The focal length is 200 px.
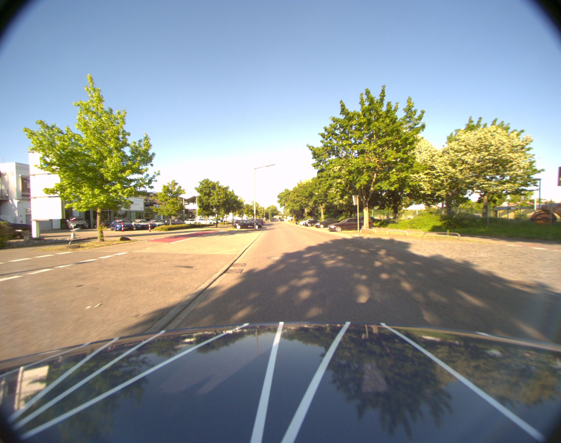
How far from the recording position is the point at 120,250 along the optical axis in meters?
9.98

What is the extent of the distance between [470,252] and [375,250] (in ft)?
12.2

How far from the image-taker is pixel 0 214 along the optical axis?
26.6 m

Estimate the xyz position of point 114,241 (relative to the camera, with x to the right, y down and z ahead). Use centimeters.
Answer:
(-1093, 118, 1288)

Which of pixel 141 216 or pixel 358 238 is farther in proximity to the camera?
pixel 141 216

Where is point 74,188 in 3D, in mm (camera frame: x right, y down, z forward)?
(-11662, -1957, 11108)

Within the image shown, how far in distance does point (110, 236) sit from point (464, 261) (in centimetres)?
2434

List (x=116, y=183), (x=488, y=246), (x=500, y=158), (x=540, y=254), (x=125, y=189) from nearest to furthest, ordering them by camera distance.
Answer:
(x=540, y=254) → (x=488, y=246) → (x=116, y=183) → (x=125, y=189) → (x=500, y=158)

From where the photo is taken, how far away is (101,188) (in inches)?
435

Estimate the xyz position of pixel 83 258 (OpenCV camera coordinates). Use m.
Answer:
(-7.88, 1.39, 7.82)

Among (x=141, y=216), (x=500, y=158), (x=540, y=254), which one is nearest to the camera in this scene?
(x=540, y=254)

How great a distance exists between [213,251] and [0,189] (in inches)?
1517

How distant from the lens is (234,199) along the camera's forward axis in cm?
4082

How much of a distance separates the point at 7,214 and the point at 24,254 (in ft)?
102

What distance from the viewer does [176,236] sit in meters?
17.2

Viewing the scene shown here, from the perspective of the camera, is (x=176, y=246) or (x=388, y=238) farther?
(x=388, y=238)

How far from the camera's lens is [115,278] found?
5.49 metres

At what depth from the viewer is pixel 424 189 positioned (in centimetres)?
1990

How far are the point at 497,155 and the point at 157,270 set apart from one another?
24.7 meters

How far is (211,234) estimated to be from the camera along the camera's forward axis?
20.4 meters

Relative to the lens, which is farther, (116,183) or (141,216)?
(141,216)

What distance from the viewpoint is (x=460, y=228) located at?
1655 cm

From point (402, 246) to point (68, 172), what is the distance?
57.3 feet
